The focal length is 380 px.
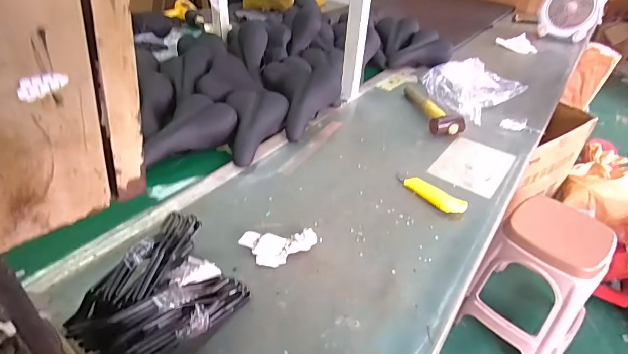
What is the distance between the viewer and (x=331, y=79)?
1061 millimetres

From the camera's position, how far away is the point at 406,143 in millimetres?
979

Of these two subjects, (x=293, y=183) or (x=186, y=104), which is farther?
(x=186, y=104)

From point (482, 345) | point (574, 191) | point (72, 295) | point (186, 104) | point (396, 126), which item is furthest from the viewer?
point (574, 191)

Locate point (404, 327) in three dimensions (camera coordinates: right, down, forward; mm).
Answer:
(132, 219, 559)

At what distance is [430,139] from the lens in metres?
0.997

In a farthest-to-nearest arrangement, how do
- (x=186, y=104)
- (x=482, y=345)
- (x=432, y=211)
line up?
1. (x=482, y=345)
2. (x=186, y=104)
3. (x=432, y=211)

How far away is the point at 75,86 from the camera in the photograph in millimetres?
162

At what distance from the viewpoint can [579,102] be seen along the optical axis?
2292 mm

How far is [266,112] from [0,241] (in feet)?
2.622

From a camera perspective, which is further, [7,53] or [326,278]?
[326,278]

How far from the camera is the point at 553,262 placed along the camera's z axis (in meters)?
1.119

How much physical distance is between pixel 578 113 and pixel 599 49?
83.2 cm

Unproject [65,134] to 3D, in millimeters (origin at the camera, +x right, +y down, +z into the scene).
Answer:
(-108, -18, 166)

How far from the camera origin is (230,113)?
90.7 cm

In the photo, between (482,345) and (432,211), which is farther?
(482,345)

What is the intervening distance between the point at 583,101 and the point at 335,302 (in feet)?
7.787

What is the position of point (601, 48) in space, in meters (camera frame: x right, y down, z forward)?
(1.584, -0.704, 2.110)

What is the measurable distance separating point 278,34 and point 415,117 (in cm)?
52.4

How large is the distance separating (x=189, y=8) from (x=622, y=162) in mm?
2197

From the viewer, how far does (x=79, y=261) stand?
619 millimetres

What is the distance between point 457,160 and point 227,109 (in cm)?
56.7

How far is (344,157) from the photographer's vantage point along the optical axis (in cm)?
90.7
